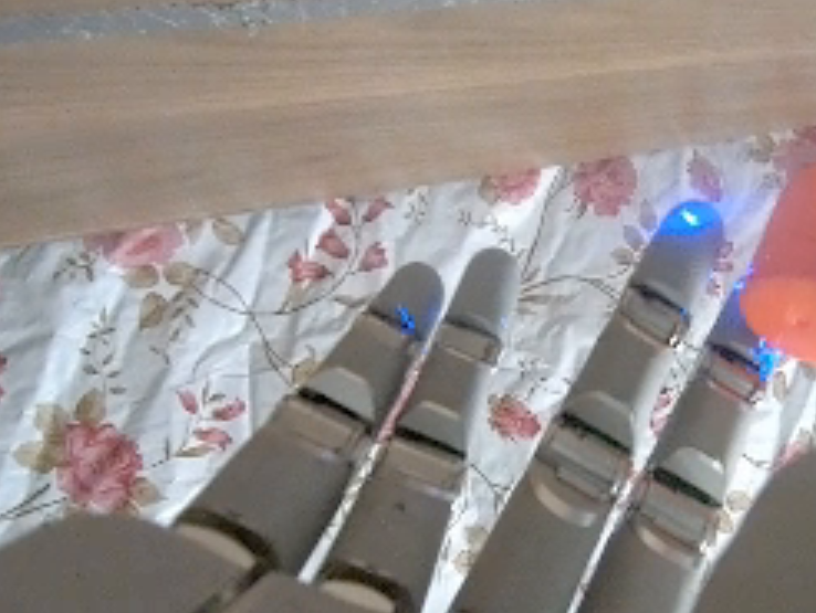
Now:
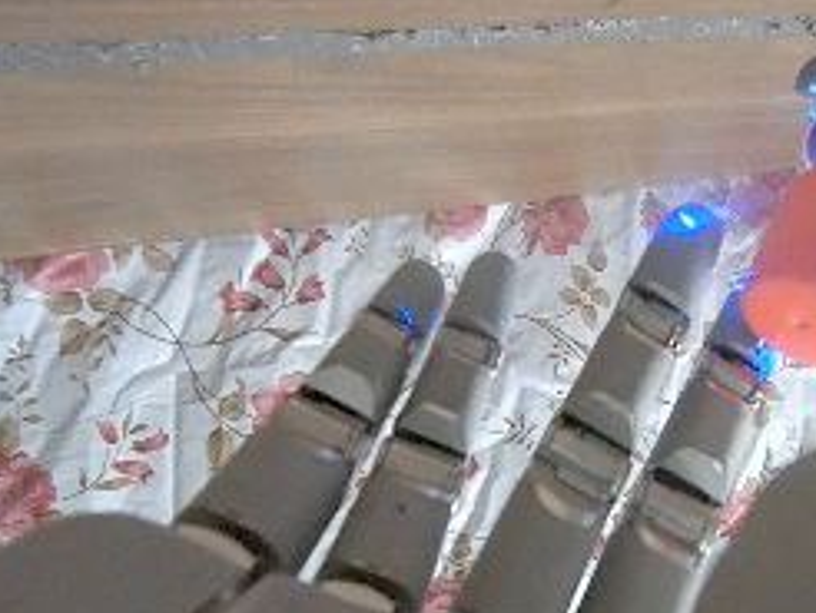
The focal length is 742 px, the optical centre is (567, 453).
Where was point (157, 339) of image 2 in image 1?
[230, 310]
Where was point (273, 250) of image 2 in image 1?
[336, 219]
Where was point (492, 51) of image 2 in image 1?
[572, 2]
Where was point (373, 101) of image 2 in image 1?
[453, 58]
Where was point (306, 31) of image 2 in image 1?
out of view
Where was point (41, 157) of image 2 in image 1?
[139, 126]
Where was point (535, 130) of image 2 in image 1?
[598, 86]
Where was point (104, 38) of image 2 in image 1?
out of view
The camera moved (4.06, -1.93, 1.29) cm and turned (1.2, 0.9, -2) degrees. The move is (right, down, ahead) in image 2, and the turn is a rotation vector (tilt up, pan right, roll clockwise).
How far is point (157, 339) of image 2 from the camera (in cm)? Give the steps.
In image 1: (230, 310)
Lens distortion: small, but non-square pixels can throw off triangulation
Depth ≈ 53.5 cm
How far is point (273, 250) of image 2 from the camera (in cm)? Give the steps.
In image 1: (336, 219)
Lens distortion: small, but non-square pixels can throw off triangulation
Depth ≈ 56.1 cm
